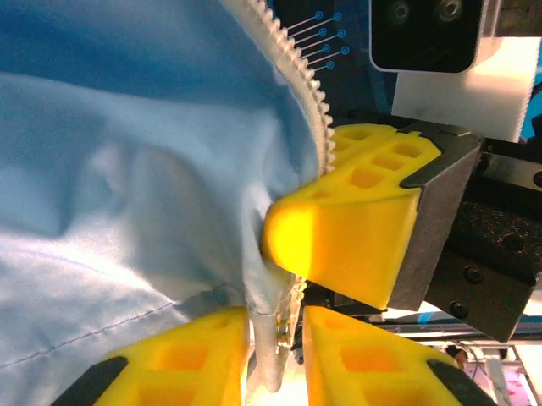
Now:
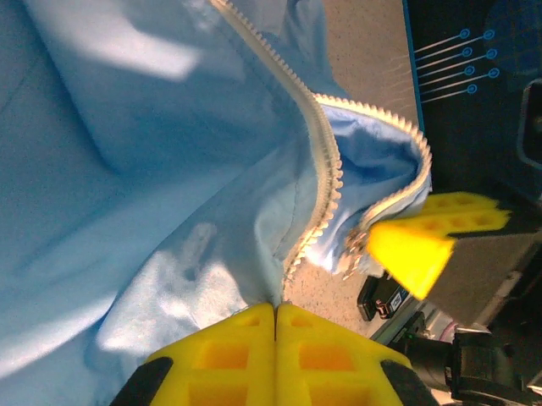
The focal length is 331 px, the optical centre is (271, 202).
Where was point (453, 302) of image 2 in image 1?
moved
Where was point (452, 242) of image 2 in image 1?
moved
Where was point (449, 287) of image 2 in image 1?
moved
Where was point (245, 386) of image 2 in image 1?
on the gripper
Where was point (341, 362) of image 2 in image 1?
on the gripper
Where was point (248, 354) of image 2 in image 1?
on the gripper
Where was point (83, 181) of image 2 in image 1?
out of view
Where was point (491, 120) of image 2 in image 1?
[348, 91]
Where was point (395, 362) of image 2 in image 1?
on the gripper
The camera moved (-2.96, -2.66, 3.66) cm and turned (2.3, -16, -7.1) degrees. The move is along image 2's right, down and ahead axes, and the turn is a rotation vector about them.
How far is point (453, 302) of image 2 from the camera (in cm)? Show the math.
In image 1: it moved, so can't triangulate
Depth by eye ≈ 15.9 cm
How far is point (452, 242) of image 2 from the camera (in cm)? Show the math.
In image 1: it moved, so can't triangulate
Depth by eye ≈ 14.3 cm
